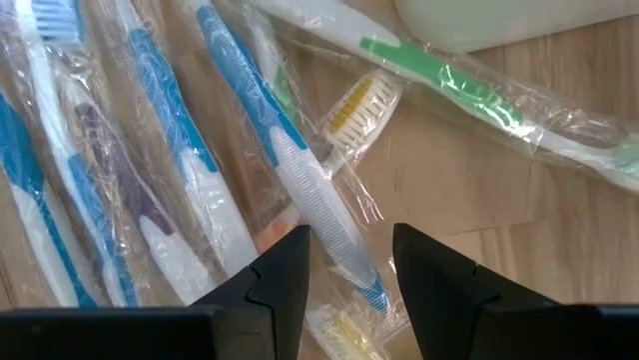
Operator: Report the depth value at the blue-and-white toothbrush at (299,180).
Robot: 4.3 inches.
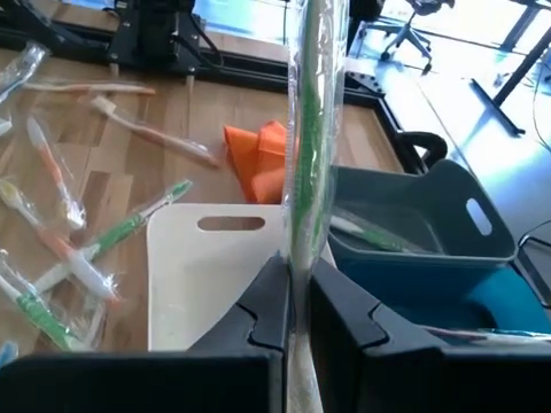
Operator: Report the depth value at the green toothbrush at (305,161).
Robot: 3.6 inches.
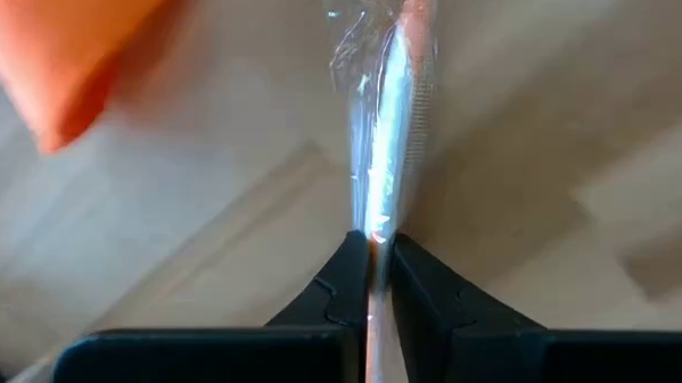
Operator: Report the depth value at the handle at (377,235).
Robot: 3.9 inches.
